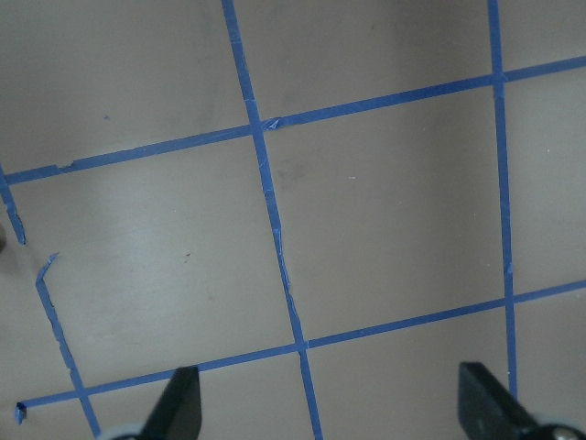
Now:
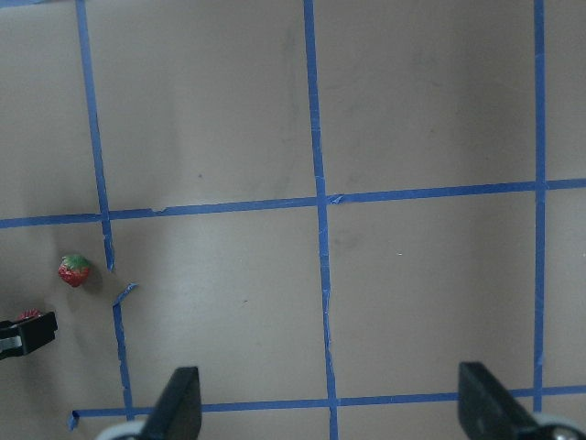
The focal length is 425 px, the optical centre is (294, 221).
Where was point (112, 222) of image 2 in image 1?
[11, 188]
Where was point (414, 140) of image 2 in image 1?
[353, 42]
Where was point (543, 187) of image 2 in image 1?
[501, 80]
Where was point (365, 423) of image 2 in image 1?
[338, 360]
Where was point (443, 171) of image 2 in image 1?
[390, 75]
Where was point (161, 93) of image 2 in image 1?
[36, 17]
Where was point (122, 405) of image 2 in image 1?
[71, 388]
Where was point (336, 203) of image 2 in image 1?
[273, 128]
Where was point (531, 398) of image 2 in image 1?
[503, 308]
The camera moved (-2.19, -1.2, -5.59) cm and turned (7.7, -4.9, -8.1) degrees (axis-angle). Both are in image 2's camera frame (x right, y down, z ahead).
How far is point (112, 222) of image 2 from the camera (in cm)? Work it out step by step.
In image 1: (11, 188)
Lens distortion: small
Corrected for the turn = (11, 188) rotated by (-7.7, 4.9, 8.1) degrees = (65, 210)
Parallax in x = 65 − 112 = -47 px
Pixels from centre = 65 − 294 = -229 px
Depth = (focal length × move right − pixels from centre × move ahead) ÷ parallax = (425 × (-2.19) − (-229) × (-5.59)) ÷ (-47) = (-930.75 − 1280.11) ÷ (-47) = -2210.86 ÷ (-47) = 47.0 cm
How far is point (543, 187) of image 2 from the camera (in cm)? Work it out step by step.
In image 1: (501, 80)
Lens distortion: small
Corrected for the turn = (501, 80) rotated by (-7.7, 4.9, 8.1) degrees = (555, 169)
Parallax in y = 169 − 187 = -18 px
Pixels from centre = 169 − 221 = -52 px
Depth = (focal length × move down − pixels from centre × move ahead) ÷ parallax = (425 × (-1.2) − (-52) × (-5.59)) ÷ (-18) = (-510 − 290.68) ÷ (-18) = -800.68 ÷ (-18) = 44.5 cm
